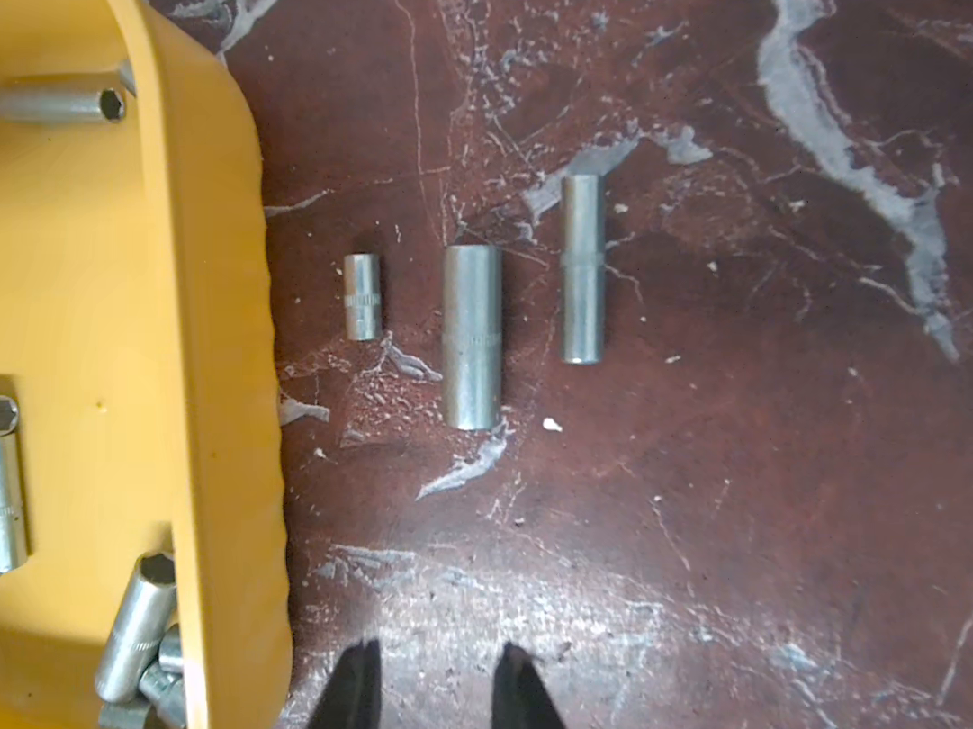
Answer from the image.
[request] The gripper is over the slim socket seen at <147, 607> and must go to the long socket seen at <471, 262>. Which way across the image should it move, left or right?
[reply] Right.
[request] Suppose the photo is turned upside down. Does the slim socket seen at <147, 607> end up nearer the bottom than the long socket seen at <471, 262>?
[reply] No.
[request] If this photo were mirrored left-to-right, would the long socket seen at <471, 262> appear on the left or right of the slim socket seen at <147, 607>?
[reply] Left.
